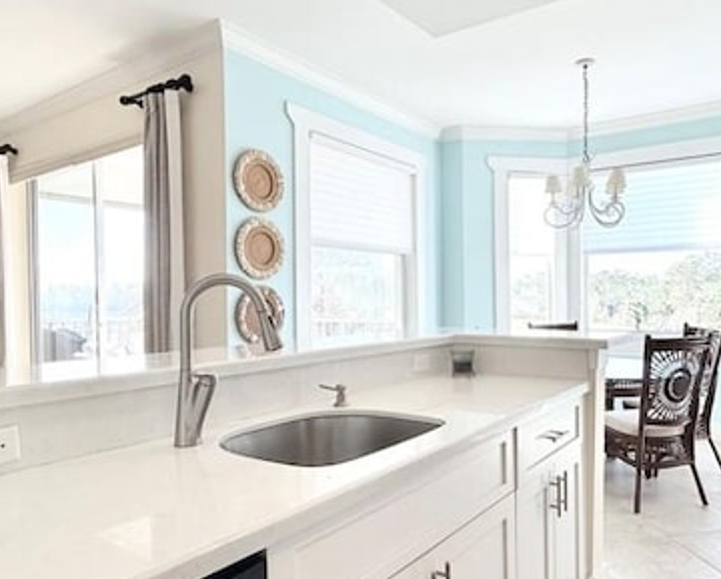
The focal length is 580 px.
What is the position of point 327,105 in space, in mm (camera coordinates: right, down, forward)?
(-203, -1268, 4128)

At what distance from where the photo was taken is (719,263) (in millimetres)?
4490

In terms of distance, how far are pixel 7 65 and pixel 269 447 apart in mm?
3560

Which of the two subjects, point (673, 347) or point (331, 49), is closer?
point (673, 347)

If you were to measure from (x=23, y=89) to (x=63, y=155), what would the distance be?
0.49 m

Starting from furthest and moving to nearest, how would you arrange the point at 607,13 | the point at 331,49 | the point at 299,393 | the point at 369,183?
the point at 369,183
the point at 331,49
the point at 607,13
the point at 299,393

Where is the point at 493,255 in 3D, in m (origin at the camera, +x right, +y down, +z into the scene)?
(1.25, -0.31, 5.28)

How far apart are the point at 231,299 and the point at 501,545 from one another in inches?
87.9

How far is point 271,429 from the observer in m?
1.65

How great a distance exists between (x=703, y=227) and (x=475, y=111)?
2126 millimetres

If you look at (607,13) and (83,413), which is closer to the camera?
(83,413)

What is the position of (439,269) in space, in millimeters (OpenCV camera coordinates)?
(761, -179, 5386)

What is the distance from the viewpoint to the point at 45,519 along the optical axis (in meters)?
0.96

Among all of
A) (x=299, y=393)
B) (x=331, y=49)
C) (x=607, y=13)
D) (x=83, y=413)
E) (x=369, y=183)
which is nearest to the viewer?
(x=83, y=413)

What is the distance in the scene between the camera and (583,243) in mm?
5188

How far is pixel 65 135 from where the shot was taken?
183 inches

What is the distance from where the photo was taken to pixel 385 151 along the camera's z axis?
15.5ft

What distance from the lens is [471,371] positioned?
7.97 ft

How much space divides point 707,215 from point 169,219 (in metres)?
4.09

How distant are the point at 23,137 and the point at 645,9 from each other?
4.70m

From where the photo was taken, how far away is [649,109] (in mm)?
4663

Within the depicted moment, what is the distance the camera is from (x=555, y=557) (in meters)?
1.88

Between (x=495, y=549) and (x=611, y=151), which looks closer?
(x=495, y=549)
